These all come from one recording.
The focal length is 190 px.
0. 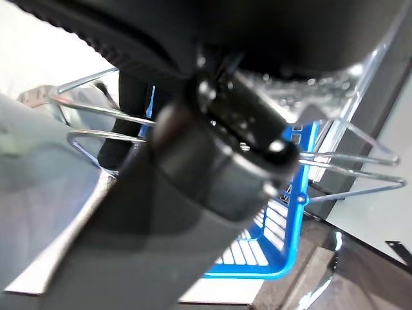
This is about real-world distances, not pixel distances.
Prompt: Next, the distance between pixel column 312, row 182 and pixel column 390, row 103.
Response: 17.9 inches.

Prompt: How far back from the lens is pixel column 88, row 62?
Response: 18.2 inches.

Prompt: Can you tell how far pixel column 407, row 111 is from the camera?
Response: 29.5 inches.

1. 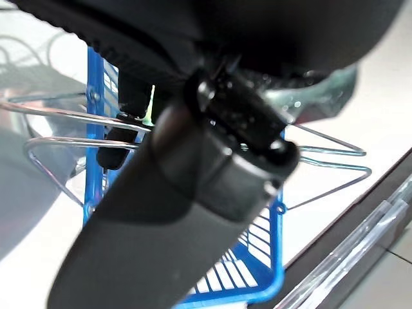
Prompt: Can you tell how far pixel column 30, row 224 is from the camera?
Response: 18.8 inches.

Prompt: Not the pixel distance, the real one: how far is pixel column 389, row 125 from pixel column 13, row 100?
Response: 62.0 inches.

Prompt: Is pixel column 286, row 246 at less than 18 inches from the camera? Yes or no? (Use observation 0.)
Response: Yes.

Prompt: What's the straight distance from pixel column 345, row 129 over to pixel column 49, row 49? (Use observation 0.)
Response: 34.5 inches.

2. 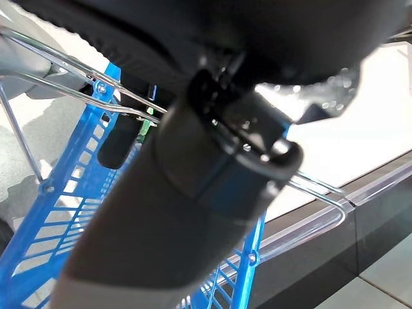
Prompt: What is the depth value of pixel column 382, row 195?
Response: 29.0 inches.

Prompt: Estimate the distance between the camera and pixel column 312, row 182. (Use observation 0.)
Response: 26.9 inches.

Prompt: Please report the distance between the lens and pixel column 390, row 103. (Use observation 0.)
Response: 28.9 inches.

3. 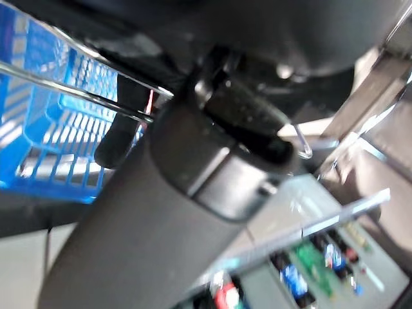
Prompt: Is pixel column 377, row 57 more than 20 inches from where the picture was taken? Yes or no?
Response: Yes.

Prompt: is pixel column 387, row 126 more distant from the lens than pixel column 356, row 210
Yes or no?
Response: Yes.

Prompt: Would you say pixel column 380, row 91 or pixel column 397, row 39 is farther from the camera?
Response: Pixel column 380, row 91.

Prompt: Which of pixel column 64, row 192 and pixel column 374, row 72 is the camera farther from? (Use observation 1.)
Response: Pixel column 374, row 72.

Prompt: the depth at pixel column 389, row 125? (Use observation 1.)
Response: 41.6 inches.

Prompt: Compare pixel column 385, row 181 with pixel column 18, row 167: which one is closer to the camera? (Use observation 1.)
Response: Pixel column 18, row 167.

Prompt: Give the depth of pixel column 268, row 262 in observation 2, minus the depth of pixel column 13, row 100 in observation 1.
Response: 6.2 inches.

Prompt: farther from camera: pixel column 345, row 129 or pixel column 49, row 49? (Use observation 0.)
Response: Pixel column 345, row 129.

